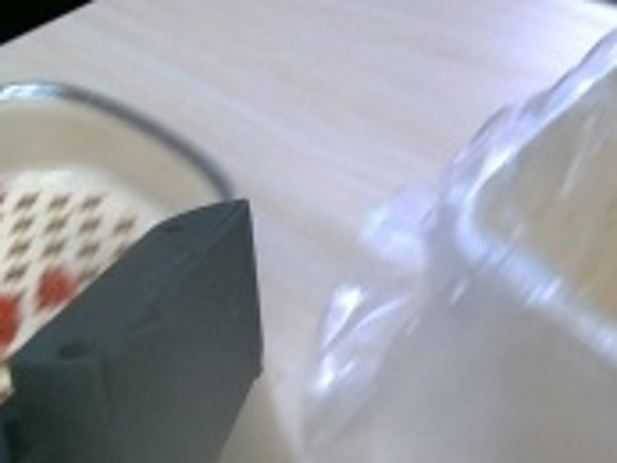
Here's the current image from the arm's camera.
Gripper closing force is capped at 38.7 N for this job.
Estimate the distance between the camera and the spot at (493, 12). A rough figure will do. 0.52 metres
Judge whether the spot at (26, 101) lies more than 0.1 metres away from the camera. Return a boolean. True
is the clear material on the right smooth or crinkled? crinkled
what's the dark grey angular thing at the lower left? It looks like one of the gripper's own fingers.
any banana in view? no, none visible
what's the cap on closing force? The closing force is capped at 38.7 N.
